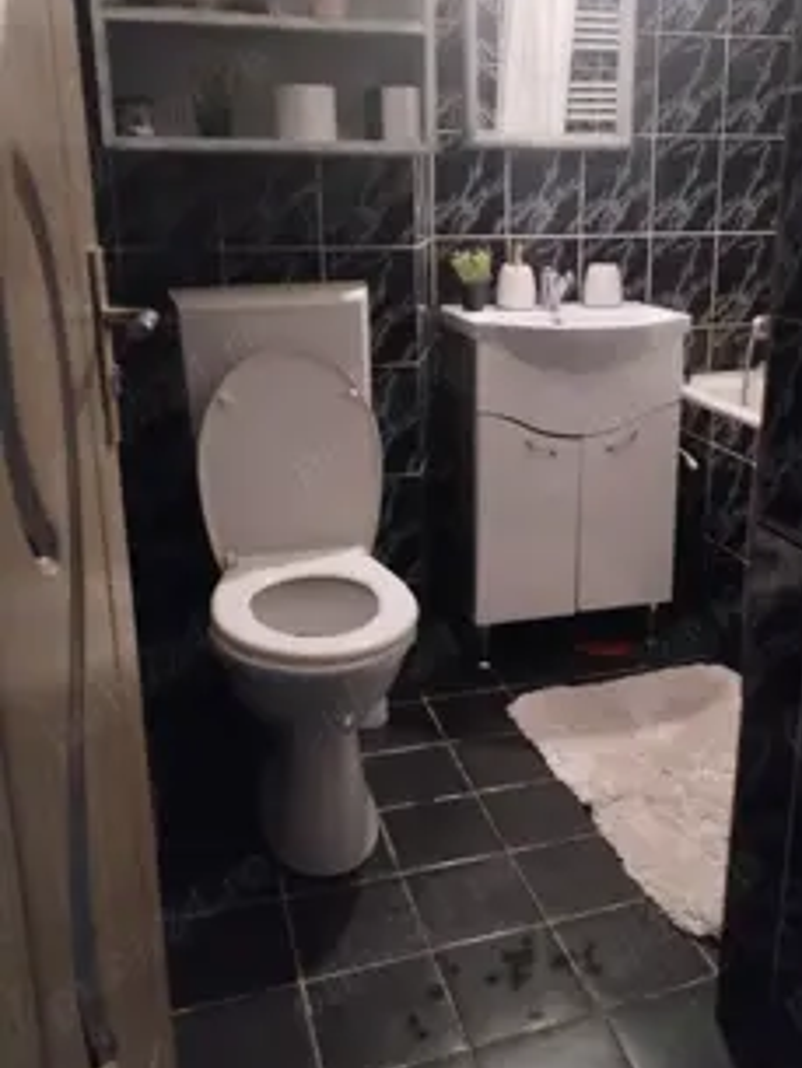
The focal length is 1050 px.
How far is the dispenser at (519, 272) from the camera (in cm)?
263.7
